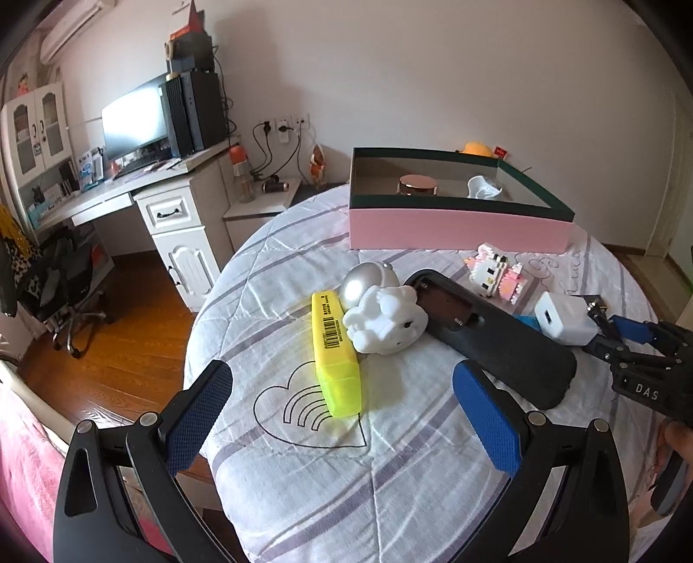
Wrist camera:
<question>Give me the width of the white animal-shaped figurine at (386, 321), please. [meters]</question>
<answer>~0.046 m</answer>
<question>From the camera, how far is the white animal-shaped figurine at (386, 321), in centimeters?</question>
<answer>~15.4 cm</answer>
